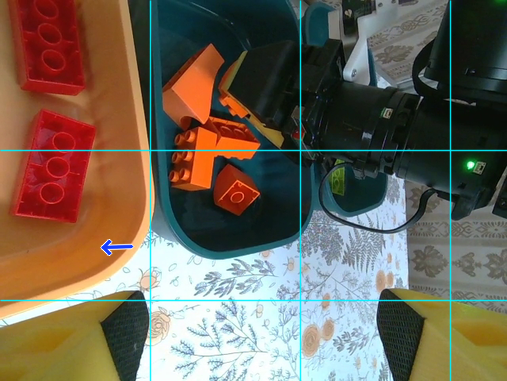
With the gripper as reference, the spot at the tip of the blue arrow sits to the left.
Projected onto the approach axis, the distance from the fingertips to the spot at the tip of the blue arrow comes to 7.6 cm.
